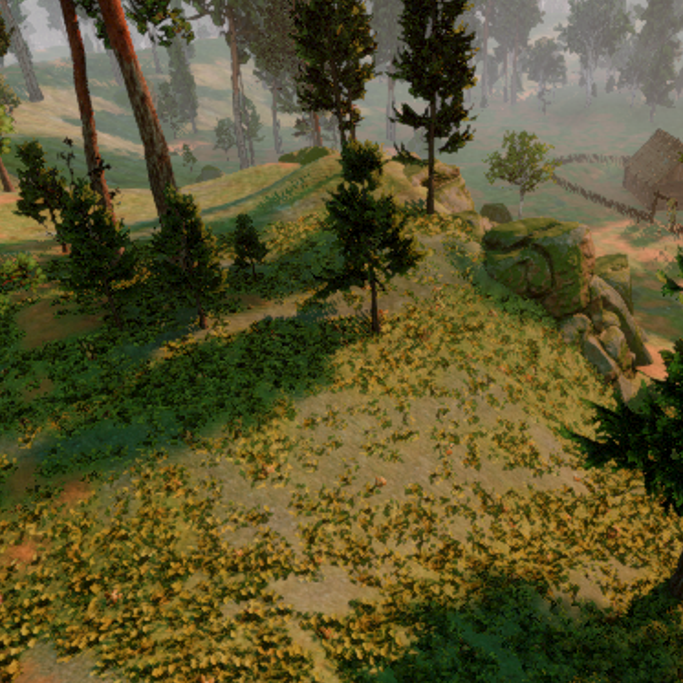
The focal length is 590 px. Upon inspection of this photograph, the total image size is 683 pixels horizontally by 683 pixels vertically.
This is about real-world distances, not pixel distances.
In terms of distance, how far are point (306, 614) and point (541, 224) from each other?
25.2 m

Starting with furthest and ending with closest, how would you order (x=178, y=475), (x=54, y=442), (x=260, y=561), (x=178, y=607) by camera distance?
(x=54, y=442)
(x=178, y=475)
(x=260, y=561)
(x=178, y=607)

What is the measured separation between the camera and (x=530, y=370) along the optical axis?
29.9m

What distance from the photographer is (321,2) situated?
3618 centimetres

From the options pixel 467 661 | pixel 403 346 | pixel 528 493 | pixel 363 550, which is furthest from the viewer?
pixel 403 346

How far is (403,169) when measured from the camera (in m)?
45.2

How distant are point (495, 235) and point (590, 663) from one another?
23.4 metres

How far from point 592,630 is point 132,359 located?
20436 mm

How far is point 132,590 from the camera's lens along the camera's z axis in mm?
17621

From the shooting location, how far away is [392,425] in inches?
968

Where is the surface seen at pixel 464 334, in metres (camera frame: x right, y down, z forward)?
(6.33, -0.32, 29.51)

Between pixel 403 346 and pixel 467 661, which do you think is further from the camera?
pixel 403 346

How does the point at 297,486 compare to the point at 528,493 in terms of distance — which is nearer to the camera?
the point at 297,486

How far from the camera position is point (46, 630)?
16748 mm

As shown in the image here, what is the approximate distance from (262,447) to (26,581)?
8.33m

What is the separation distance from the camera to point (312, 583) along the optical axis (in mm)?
17894

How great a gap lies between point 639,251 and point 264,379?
173 ft

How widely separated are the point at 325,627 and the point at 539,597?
24.8 feet

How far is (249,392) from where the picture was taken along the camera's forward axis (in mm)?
24421

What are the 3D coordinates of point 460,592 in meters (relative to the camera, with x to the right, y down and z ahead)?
(3.93, 8.28, 18.37)

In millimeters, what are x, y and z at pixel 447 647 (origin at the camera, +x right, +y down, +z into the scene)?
(2978, 8585, 15538)

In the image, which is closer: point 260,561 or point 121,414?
point 260,561

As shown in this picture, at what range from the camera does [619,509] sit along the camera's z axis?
25099mm
